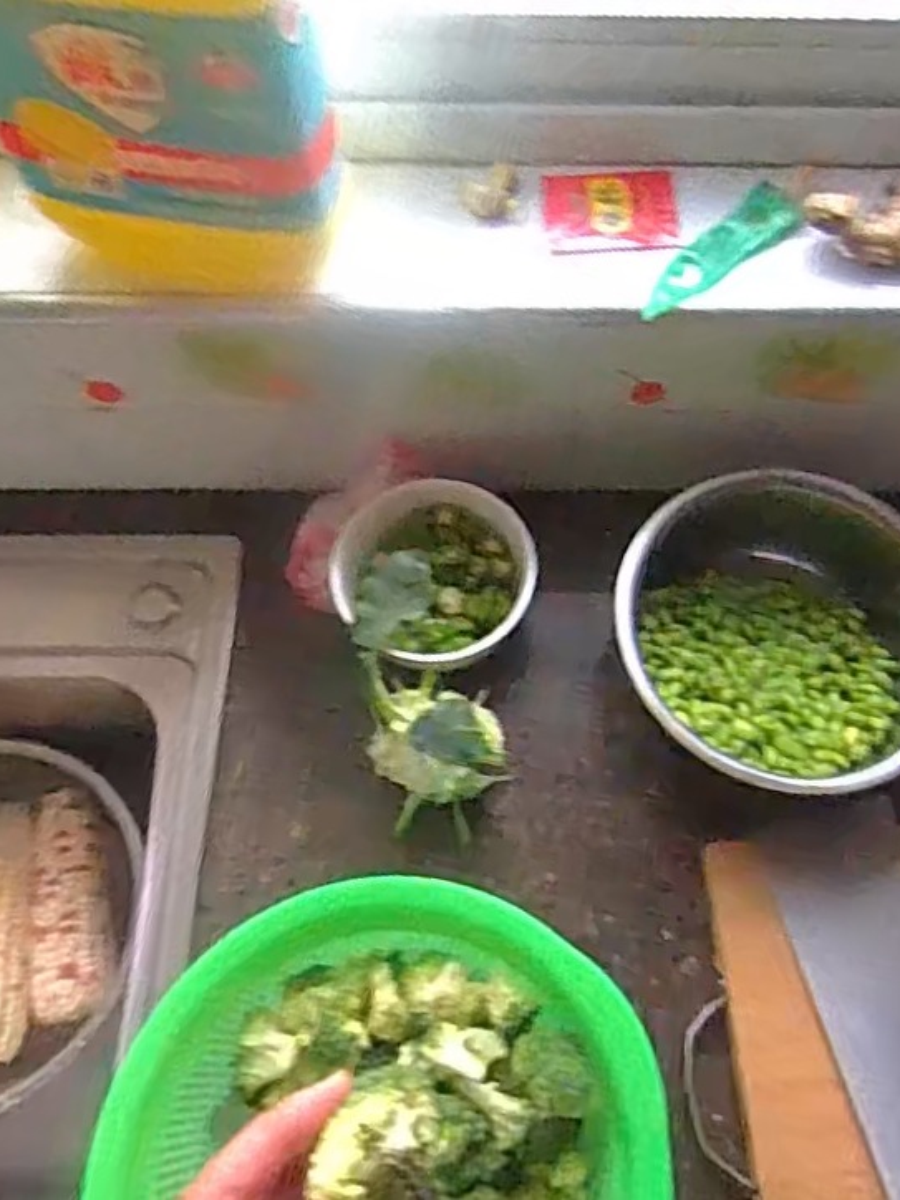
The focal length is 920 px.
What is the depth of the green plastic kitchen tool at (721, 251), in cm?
46.8
